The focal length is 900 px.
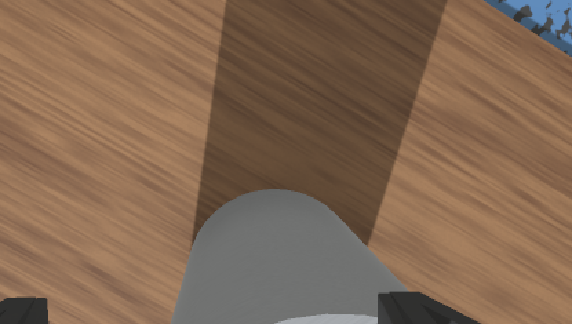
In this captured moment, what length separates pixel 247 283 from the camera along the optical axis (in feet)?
0.582

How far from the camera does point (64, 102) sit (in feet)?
0.817

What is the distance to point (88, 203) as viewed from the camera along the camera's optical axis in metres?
0.257

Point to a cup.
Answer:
(276,292)

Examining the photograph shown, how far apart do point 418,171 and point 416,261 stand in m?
0.027

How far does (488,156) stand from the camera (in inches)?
10.48

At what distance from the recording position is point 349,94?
0.257 metres

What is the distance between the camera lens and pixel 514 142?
0.266m

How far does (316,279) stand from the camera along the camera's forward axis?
0.563ft

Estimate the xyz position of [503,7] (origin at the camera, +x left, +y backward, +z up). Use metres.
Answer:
(-0.060, -0.257, 0.043)

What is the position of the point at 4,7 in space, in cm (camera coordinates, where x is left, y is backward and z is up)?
(7.7, -24.1, 4.2)

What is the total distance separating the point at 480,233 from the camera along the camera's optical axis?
0.892 ft
